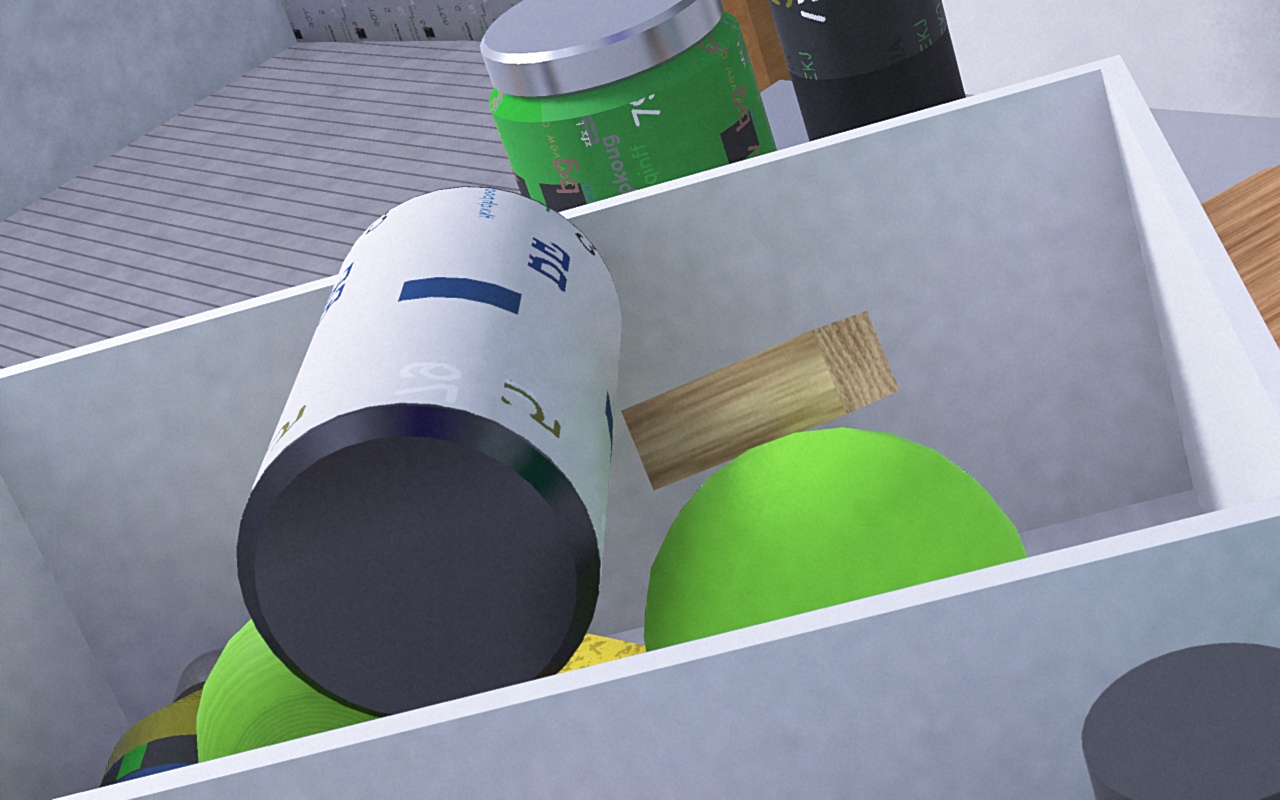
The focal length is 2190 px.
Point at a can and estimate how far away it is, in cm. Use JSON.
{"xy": [441, 460], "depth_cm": 38.1}
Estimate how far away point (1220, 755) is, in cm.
24.7
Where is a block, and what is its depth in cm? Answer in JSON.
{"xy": [760, 399], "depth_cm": 43.8}
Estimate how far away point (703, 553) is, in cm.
41.1
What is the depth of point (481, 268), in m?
0.441
